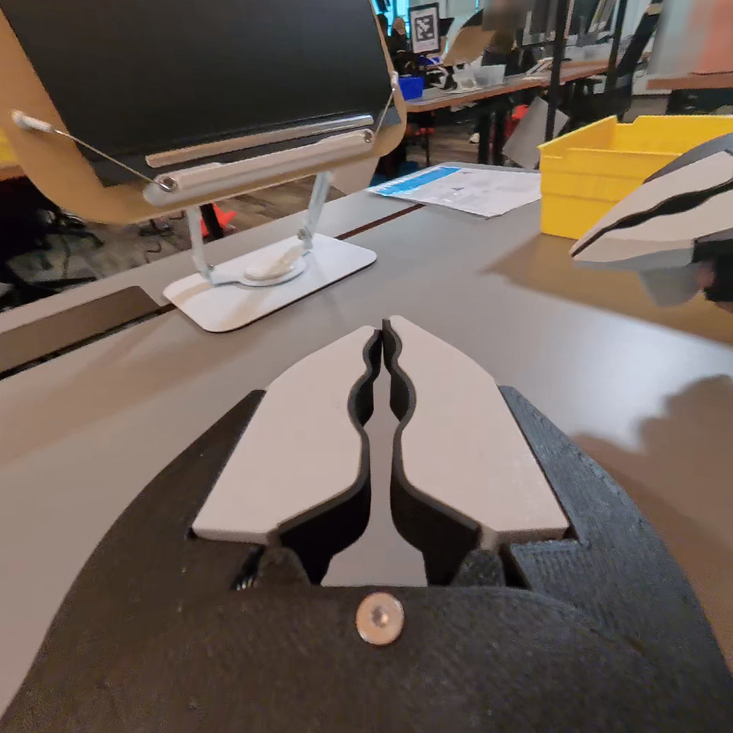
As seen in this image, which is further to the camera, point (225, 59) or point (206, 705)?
point (225, 59)

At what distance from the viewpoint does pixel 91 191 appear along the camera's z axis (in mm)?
289

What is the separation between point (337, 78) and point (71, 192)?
0.802 feet

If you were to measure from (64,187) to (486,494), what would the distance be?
13.73 inches

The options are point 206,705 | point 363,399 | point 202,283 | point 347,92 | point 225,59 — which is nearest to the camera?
point 206,705

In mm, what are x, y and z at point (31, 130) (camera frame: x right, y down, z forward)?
(-221, -157, 268)

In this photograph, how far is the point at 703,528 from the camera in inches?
7.35

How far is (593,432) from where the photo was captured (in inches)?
9.45

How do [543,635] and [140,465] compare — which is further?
[140,465]

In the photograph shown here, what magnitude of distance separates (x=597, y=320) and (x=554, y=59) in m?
1.165

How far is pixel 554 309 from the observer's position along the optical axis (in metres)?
0.350

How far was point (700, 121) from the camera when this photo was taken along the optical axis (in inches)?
17.84

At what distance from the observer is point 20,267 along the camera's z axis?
2.796 meters

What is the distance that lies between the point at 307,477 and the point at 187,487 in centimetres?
2.1

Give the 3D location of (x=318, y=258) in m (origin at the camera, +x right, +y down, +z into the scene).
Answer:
(-0.059, -0.139, 0.501)

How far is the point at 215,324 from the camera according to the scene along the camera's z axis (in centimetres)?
40.2

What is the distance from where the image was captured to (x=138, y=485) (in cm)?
26.0

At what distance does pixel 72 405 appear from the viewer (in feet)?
1.093

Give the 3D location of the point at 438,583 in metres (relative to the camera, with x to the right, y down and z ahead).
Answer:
(0.034, 0.100, 0.186)

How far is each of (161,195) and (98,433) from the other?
183 mm

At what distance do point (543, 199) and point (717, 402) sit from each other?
1.016ft

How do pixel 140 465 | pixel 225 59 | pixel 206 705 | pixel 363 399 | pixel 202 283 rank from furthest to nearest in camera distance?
pixel 202 283
pixel 225 59
pixel 140 465
pixel 363 399
pixel 206 705

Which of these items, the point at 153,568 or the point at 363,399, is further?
the point at 363,399
